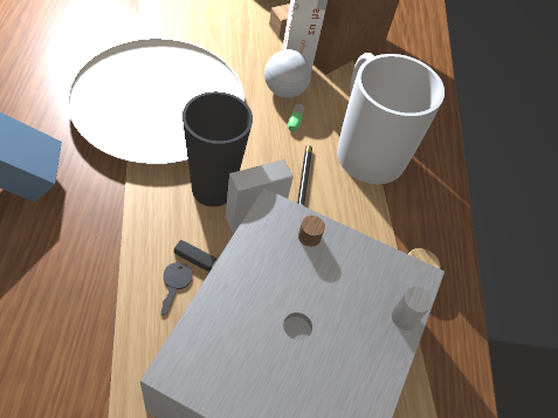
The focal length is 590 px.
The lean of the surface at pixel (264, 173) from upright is 90 degrees.
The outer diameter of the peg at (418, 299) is 2.2 centimetres.
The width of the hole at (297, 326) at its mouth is 2.4 centimetres.
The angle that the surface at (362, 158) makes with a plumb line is 3 degrees.
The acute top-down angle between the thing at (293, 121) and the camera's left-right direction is 75 degrees.
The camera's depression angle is 54 degrees.
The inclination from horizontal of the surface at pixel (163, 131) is 0 degrees.
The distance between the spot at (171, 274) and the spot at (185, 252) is 2.6 centimetres.
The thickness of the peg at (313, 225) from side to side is 2.1 centimetres.
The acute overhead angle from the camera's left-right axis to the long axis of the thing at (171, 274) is 85 degrees.
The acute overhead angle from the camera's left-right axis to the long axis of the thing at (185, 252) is 27 degrees.
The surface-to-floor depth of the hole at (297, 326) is 0.8 centimetres.
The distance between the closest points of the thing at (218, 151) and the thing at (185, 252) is 5.3 centimetres.
